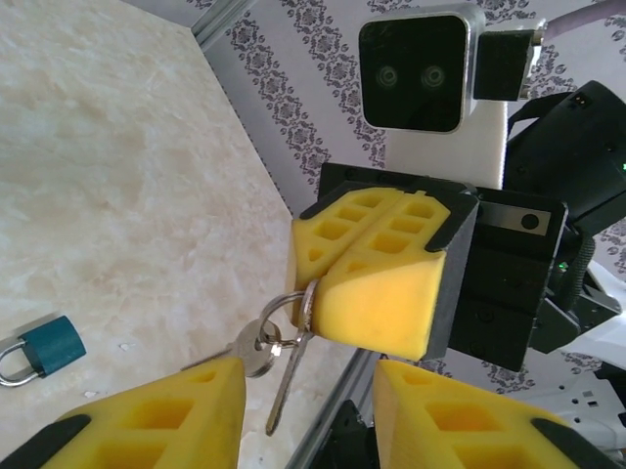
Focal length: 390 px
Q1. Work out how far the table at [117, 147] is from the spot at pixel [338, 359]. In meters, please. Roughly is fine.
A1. My estimate is 0.47 m.

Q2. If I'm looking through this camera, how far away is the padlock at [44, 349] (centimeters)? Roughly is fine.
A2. 29 cm from the camera.

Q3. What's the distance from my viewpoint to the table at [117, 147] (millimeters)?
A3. Its depth is about 463 mm.

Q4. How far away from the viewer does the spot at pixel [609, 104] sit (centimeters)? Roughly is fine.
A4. I'd estimate 18 cm.

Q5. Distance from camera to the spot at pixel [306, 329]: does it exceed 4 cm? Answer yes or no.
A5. yes

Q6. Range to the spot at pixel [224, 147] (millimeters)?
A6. The spot at pixel [224, 147] sits about 663 mm away.

